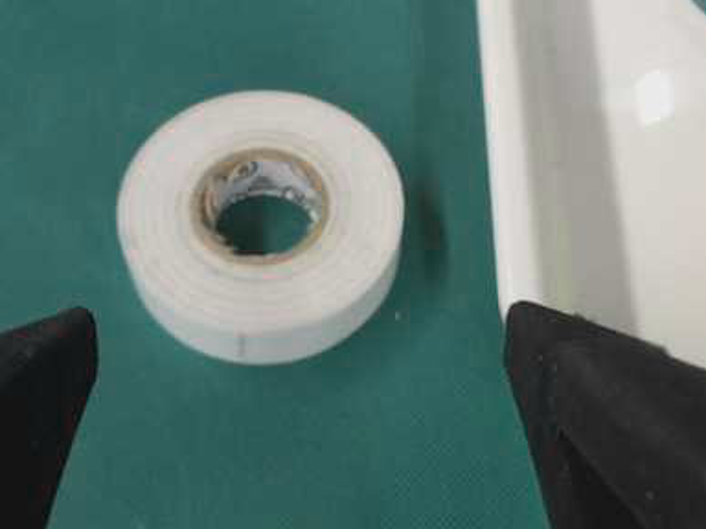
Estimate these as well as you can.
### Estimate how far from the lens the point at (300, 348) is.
I'd estimate 30.4 cm.

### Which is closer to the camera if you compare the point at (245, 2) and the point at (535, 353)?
That's the point at (535, 353).

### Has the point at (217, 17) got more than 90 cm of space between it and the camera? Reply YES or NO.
NO

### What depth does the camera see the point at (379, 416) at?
Its depth is about 30.3 cm.

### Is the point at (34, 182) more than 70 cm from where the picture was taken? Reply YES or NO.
NO

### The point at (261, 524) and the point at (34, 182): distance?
Approximately 12.1 cm.

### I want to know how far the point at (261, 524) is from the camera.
Roughly 28.8 cm from the viewpoint.

